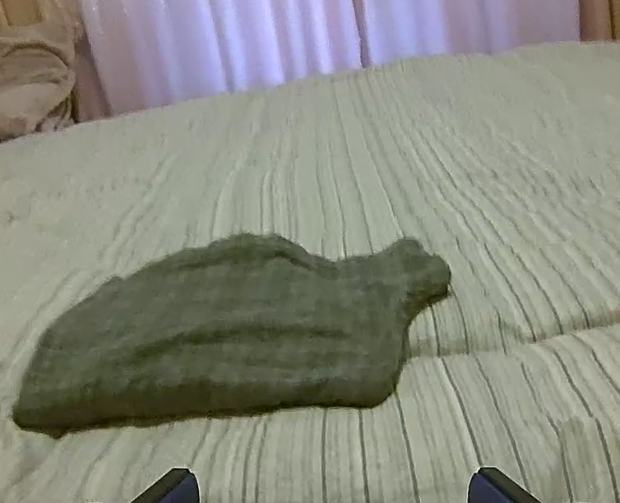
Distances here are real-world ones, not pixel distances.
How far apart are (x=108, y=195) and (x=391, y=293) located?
643mm

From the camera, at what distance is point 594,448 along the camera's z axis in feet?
0.840

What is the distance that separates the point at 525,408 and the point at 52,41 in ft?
7.086

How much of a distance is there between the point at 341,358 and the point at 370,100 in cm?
92.2

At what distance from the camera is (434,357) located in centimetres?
37.9

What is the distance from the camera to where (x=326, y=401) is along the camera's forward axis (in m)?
0.341

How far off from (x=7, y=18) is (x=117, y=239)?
1.810 metres

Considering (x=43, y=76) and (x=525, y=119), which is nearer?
(x=525, y=119)

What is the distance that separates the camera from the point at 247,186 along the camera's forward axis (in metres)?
0.817

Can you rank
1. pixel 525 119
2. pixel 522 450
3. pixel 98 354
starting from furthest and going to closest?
pixel 525 119 → pixel 98 354 → pixel 522 450

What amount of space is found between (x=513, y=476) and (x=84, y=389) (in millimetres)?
258

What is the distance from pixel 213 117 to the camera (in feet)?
4.431

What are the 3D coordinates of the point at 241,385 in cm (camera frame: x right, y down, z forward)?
(-4.0, 7.7, 34.8)

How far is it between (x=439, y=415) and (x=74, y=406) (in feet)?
0.734

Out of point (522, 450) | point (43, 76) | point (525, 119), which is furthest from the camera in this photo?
point (43, 76)

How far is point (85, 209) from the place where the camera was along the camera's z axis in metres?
0.881

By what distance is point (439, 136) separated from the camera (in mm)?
897

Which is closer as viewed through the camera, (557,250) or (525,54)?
(557,250)

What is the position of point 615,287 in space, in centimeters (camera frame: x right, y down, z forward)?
(22.0, 2.1, 40.8)

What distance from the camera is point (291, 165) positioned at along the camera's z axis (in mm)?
879

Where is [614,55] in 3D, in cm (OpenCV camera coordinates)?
(76.3, -52.0, 138.0)

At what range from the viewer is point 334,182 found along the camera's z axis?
77.2cm
